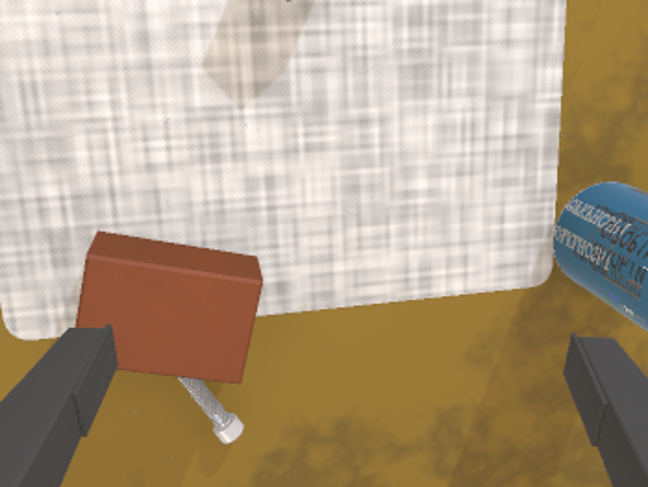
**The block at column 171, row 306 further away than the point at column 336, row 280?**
no

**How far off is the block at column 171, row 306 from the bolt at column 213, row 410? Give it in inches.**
Estimated: 2.7 in.

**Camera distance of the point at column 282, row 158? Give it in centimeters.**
30.8 cm or so.

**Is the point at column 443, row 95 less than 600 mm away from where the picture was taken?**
yes

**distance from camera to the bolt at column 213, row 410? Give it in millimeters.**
Its depth is about 328 mm.

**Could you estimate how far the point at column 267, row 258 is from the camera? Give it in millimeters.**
Close to 321 mm.

